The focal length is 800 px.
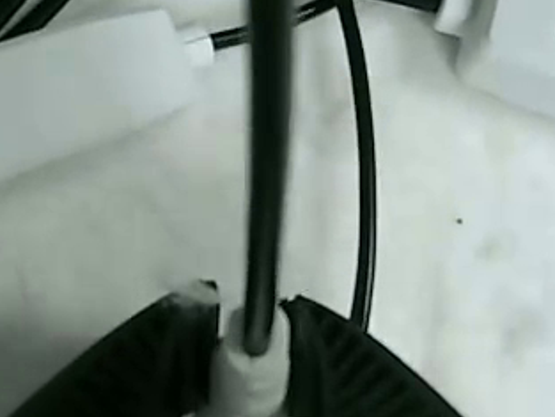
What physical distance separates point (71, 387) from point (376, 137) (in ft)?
0.255

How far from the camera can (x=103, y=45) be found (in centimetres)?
14.1

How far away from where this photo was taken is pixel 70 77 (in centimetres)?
14.0

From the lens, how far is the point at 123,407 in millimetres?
104

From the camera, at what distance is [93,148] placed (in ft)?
0.470

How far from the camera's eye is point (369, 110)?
0.147 metres

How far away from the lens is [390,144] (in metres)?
0.157

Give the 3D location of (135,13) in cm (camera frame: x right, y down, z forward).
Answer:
(-2.5, -3.5, 14.5)

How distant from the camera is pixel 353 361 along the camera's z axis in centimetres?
11.6

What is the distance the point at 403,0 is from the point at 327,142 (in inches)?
1.27

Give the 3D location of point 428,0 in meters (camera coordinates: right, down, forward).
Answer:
(0.029, -0.041, 0.157)

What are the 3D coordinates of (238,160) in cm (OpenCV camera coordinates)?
(-0.7, -0.9, 15.1)

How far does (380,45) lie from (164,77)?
0.044 m

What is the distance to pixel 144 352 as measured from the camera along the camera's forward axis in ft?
0.384

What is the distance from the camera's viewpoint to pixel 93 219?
5.74 inches

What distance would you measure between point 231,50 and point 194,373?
6.3cm

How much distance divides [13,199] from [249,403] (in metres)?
0.059
